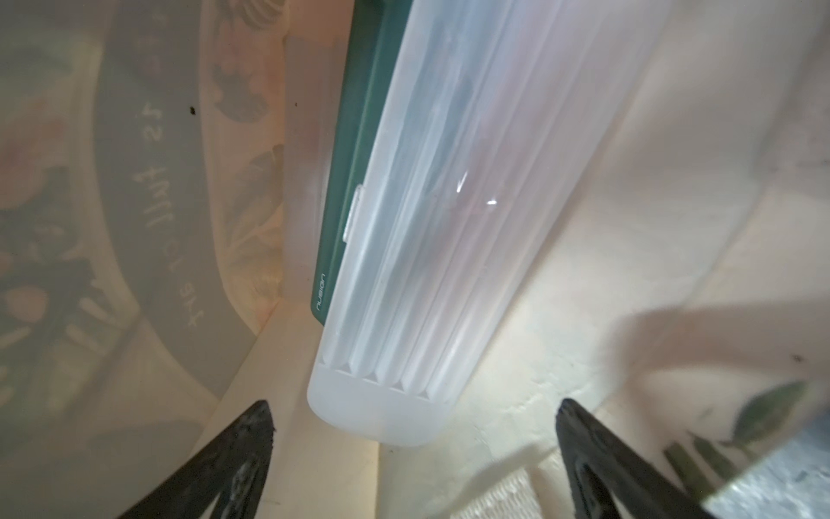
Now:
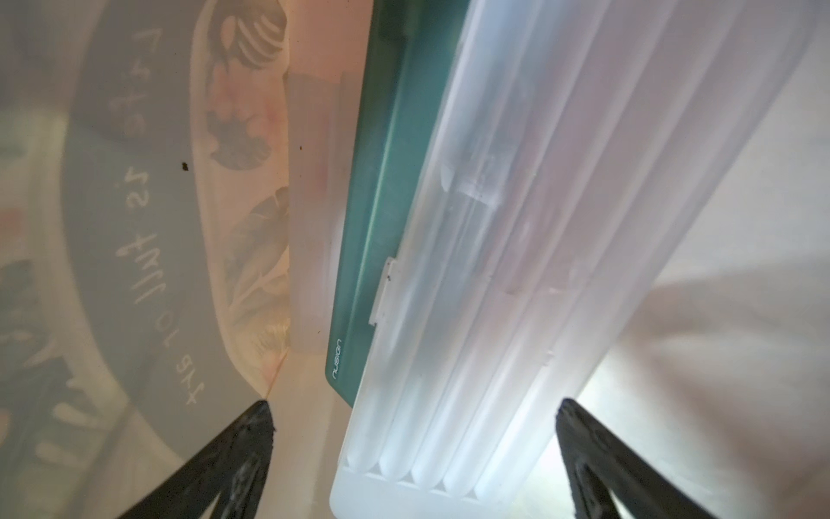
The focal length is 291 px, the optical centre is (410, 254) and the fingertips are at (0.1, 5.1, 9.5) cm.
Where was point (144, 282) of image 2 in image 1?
[154, 209]
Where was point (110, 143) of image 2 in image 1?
[134, 78]
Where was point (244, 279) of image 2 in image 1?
[241, 225]
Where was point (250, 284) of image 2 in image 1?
[247, 231]
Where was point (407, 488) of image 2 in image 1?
[370, 384]
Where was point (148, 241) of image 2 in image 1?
[159, 172]
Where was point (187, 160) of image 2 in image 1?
[194, 105]
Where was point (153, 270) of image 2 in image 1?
[163, 199]
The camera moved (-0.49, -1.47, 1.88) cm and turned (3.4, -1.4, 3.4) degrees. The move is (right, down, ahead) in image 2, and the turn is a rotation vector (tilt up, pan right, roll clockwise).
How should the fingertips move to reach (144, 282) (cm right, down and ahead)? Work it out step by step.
In image 1: (154, 209)
Lens distortion: small, but non-square pixels can throw off triangulation
Depth by eye ≈ 11.9 cm
Right of the camera = (x - centre x) × depth / focal length = (144 - 410) × 11.9 / 291 = -10.9 cm
Down from the camera = (y - centre y) × depth / focal length = (282 - 254) × 11.9 / 291 = 1.1 cm
From the fingertips = (right, down, depth) - fingertips = (-10.9, 1.1, 11.9) - (0.1, 5.1, 9.5) = (-11.0, -4.0, 2.4) cm
Between the fingers? no
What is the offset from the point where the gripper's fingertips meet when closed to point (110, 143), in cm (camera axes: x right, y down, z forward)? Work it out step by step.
In image 1: (134, 78)
Lens distortion: small
Without the rotation = (134, 78) rotated by (-3.4, 1.4, -3.4) degrees = (147, 120)
Shift in x = 147 - 110 = 37 px
Pixels from centre = 147 - 410 = -263 px
Depth = (focal length × move right - pixels from centre × move ahead) / shift = (291 × (-0.49) - (-263) × 1.88) / 37 = (-142.59 - (-494.44)) / 37 = 351.85 / 37 = 9.5 cm
Right of the camera ≈ -9.8 cm
Down from the camera ≈ -3.4 cm
From the fingertips = (right, down, depth) - fingertips = (-9.8, -3.4, 9.5) - (0.1, 5.1, 9.5) = (-9.9, -8.5, 0.0) cm
Between the fingers? no
